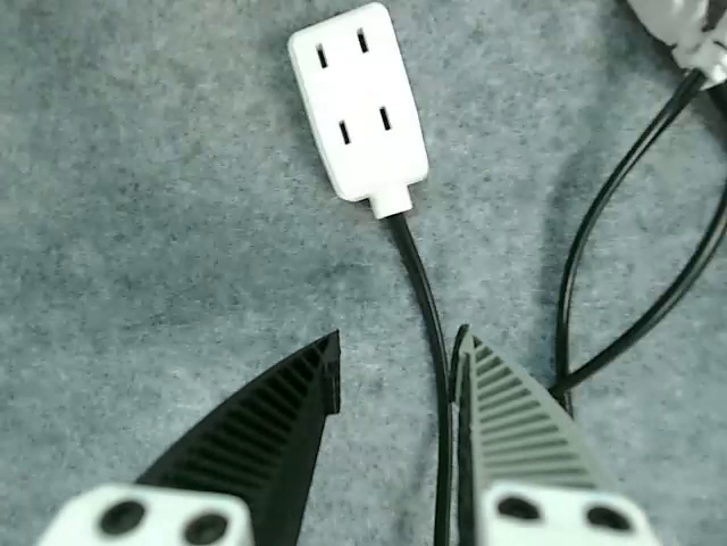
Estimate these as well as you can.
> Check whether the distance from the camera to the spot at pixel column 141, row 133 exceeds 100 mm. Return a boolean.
true
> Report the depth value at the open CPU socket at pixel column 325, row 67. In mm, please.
no open CPU socket in view
